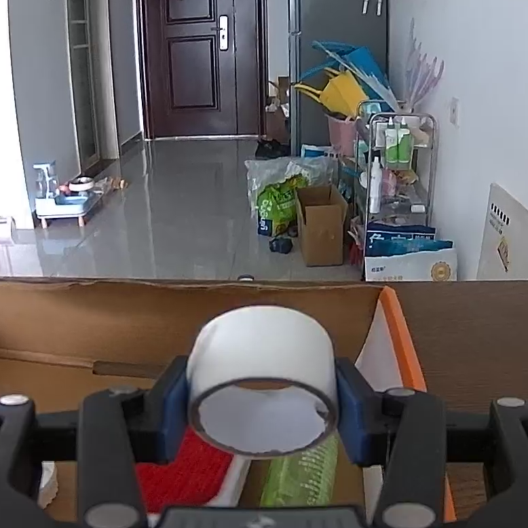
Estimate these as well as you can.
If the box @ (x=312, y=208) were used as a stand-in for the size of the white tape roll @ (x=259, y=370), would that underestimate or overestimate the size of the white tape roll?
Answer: overestimate
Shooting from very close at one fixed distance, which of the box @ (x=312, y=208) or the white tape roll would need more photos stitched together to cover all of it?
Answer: the box
